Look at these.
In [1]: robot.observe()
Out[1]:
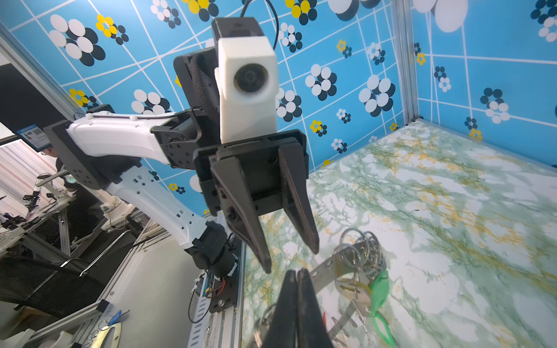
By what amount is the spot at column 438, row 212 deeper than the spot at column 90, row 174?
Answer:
8.7 centimeters
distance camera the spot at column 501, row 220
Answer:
36.3 centimeters
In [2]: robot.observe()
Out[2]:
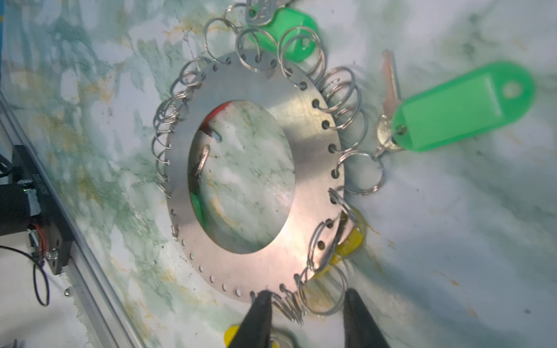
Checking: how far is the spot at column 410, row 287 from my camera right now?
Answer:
10.2 centimeters
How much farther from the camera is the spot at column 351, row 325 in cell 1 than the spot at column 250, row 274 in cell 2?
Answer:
19.5 centimeters
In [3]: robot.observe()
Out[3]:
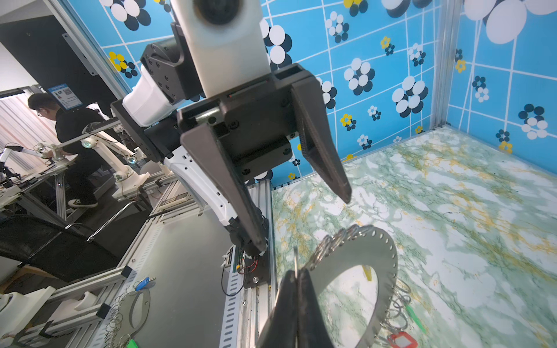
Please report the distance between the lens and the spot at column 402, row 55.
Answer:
66.6 centimeters
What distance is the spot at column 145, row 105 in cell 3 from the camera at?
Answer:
34.2 centimeters
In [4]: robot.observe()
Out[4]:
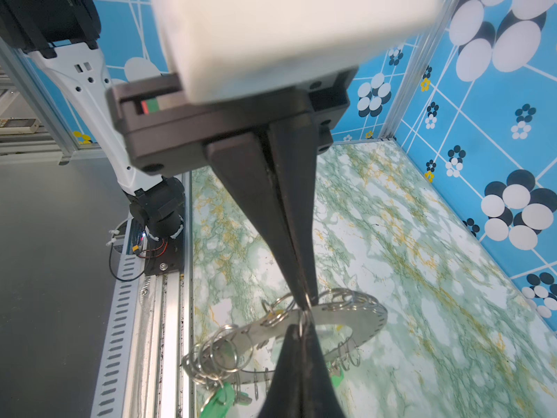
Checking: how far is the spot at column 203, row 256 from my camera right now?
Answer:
51.7 centimeters
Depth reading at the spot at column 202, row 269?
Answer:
49.9 centimeters
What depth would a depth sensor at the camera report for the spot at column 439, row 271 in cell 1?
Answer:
34.5 centimeters
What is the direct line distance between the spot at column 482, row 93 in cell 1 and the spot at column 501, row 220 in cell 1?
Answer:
32.1 centimeters
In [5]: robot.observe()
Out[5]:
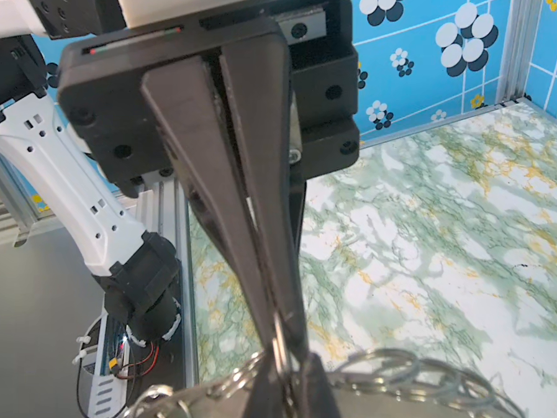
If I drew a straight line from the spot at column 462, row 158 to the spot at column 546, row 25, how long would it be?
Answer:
30.6 centimeters
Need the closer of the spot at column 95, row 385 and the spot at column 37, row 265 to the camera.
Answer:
the spot at column 95, row 385
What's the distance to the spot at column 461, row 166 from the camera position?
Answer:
73.4 centimeters
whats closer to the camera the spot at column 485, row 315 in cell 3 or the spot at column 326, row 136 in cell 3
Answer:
the spot at column 326, row 136 in cell 3
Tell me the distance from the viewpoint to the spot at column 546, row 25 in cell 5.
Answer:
75.6 centimeters
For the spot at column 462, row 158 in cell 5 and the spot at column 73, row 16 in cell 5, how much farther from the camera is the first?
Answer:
51.7 centimeters
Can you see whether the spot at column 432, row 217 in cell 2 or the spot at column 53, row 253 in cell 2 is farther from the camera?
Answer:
the spot at column 53, row 253 in cell 2
